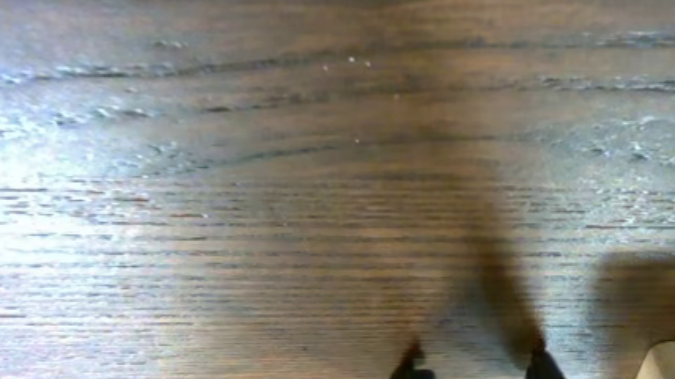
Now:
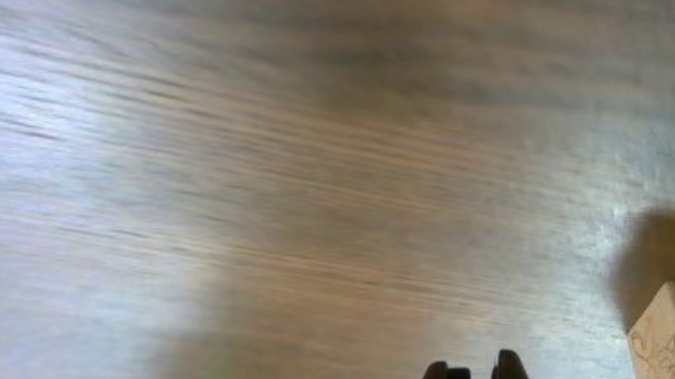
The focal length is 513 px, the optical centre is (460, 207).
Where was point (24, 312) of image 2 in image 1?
out of view
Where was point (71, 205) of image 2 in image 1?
out of view
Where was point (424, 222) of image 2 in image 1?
[224, 345]
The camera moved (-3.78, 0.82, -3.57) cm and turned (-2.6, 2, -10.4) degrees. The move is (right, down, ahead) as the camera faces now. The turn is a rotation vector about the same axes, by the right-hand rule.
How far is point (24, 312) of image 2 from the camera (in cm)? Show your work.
Match in image 1: out of view, so can't triangulate
Estimated depth ≈ 15.3 cm
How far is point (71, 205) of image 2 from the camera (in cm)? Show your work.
Match in image 1: out of view, so can't triangulate
Estimated depth ≈ 12.0 cm
